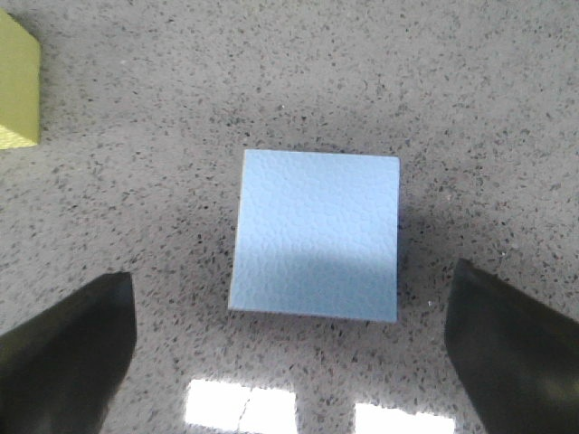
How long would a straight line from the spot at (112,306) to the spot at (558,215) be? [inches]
8.4 in
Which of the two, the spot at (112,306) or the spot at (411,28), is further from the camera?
the spot at (411,28)
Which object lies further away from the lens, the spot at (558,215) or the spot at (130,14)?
the spot at (130,14)
